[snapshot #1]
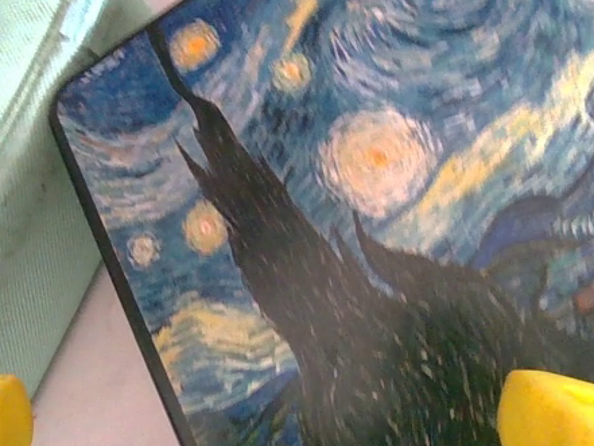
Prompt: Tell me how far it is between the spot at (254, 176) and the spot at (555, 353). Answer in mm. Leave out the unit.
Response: 90

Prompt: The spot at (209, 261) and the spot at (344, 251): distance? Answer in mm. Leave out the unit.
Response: 39

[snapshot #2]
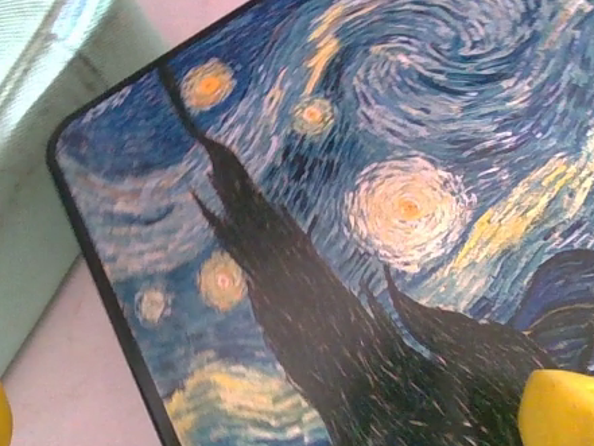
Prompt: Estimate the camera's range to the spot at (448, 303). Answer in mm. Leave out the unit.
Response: 135

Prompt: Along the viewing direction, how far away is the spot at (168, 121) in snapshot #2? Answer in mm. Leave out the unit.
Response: 163

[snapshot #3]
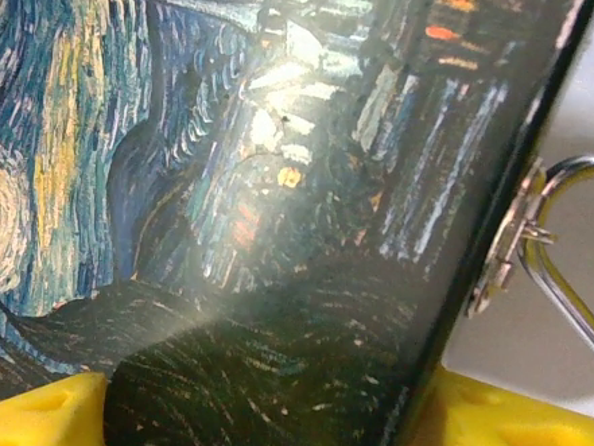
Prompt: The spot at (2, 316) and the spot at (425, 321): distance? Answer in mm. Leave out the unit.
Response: 79

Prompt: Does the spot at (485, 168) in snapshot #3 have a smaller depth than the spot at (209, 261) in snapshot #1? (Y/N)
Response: Y

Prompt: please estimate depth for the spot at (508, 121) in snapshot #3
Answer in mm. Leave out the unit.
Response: 64

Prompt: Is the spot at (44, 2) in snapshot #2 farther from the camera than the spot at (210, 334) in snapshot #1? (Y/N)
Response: Y

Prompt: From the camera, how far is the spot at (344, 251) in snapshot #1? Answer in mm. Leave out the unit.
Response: 147

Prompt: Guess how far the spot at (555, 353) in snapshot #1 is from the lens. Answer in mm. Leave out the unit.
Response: 131

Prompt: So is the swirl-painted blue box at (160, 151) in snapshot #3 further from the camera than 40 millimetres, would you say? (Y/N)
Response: Y

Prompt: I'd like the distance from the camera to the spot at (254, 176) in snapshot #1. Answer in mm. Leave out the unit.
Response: 158

